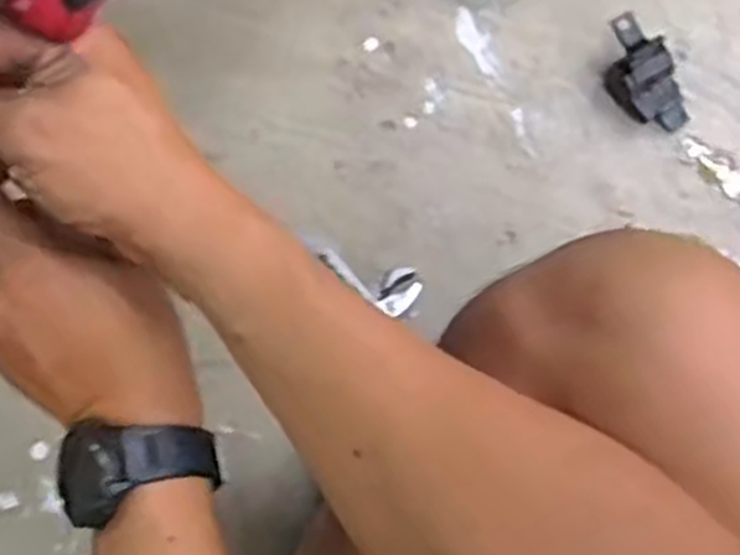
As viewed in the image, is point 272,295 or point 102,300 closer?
point 272,295

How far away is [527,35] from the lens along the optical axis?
0.727 metres

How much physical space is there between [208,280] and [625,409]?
17.3 centimetres

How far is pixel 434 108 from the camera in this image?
0.709m

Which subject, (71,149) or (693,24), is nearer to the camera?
(71,149)

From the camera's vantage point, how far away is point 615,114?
704mm

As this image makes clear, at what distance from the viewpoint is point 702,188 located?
689 millimetres

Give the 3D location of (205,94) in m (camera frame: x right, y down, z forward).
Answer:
(-0.116, -0.126, 0.722)

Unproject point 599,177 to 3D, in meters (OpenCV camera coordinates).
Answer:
(0.160, -0.067, 0.697)

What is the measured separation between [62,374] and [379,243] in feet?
0.961

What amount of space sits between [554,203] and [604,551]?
39.0 centimetres

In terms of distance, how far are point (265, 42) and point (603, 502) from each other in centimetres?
49.0

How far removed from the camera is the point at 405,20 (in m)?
0.733

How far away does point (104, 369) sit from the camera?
428mm

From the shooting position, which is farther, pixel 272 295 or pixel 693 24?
pixel 693 24

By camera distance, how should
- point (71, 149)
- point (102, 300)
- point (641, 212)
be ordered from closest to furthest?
1. point (71, 149)
2. point (102, 300)
3. point (641, 212)

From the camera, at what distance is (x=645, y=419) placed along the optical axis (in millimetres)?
390

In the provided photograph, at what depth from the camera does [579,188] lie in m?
0.696

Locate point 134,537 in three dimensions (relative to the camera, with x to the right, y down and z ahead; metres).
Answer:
(-0.096, 0.107, 0.396)

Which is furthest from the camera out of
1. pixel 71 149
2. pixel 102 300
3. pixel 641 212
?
pixel 641 212

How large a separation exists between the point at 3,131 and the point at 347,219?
12.56 inches

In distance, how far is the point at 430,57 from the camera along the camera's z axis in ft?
2.376

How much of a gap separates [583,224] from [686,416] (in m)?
0.316
